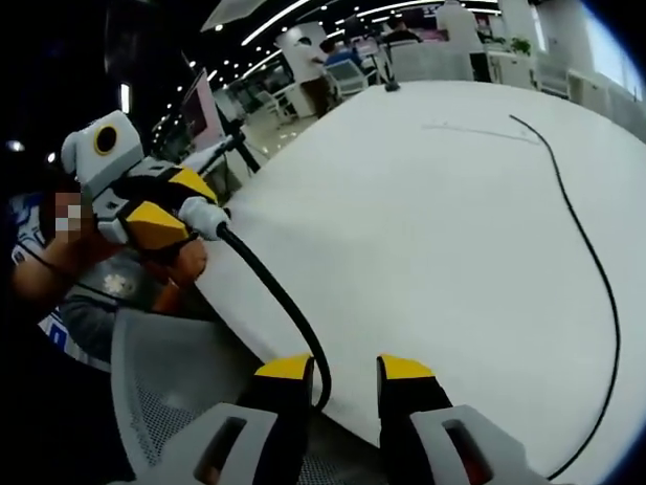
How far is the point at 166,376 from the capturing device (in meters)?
0.178

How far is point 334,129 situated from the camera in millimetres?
650

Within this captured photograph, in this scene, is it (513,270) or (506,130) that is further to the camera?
(506,130)

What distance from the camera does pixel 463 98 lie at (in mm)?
500

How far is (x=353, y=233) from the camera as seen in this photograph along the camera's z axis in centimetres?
31.4

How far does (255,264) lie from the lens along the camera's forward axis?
0.110 metres

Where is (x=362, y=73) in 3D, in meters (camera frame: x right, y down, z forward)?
(0.459, -2.129, 2.162)

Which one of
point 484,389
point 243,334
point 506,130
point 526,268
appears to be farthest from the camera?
point 506,130

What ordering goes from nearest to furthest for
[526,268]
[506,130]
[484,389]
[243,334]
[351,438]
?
1. [484,389]
2. [351,438]
3. [526,268]
4. [243,334]
5. [506,130]

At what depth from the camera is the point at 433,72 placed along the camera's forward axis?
1785 millimetres

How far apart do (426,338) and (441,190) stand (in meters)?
0.222

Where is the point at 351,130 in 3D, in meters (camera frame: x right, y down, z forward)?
(0.079, -0.330, 0.589)

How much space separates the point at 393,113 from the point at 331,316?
61.8 centimetres

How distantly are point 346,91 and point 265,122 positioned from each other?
8.718ft

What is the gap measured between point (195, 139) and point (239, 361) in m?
0.805

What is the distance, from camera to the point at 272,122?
4251 mm

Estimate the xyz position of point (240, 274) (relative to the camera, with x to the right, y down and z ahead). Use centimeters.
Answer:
(-14.4, 5.5, 36.3)

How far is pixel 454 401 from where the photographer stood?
13.0 cm

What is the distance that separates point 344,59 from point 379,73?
24.62 inches

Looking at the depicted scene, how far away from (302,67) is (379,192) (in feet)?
11.576

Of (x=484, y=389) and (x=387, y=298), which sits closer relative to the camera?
(x=484, y=389)

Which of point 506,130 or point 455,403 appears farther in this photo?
point 506,130

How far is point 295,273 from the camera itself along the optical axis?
309 millimetres
